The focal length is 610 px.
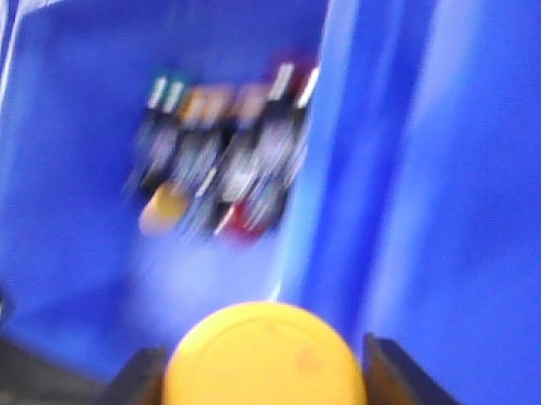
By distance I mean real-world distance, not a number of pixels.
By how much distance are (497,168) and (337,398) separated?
14.1 centimetres

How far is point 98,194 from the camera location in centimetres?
62.8

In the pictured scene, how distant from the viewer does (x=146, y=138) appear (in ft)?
1.952

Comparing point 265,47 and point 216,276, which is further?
point 216,276

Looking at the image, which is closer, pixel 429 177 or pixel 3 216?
pixel 429 177

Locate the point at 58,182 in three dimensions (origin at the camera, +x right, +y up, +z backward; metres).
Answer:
(-0.207, 0.019, -0.601)

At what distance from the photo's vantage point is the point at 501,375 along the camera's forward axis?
0.767ft

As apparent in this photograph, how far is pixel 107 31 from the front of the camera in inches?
19.30

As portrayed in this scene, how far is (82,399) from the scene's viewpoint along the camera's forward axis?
214 mm

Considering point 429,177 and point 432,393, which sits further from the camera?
point 429,177

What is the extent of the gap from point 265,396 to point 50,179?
0.544 meters

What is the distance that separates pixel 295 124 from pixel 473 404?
0.757 feet

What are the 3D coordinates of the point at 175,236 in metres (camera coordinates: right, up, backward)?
(-0.090, -0.032, -0.578)

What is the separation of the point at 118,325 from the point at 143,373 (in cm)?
52.8

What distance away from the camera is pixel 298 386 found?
9.9cm

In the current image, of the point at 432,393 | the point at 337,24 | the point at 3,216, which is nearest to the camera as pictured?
the point at 432,393

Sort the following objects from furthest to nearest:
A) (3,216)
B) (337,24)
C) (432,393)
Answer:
(3,216), (337,24), (432,393)

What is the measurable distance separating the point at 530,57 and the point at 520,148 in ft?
0.104

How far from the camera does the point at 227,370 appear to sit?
0.099 m

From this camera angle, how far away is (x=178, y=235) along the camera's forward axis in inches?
22.66

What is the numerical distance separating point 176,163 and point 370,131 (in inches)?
12.57

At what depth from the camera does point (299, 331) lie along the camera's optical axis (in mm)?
104

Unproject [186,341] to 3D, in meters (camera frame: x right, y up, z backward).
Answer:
(-0.014, -0.024, -0.104)
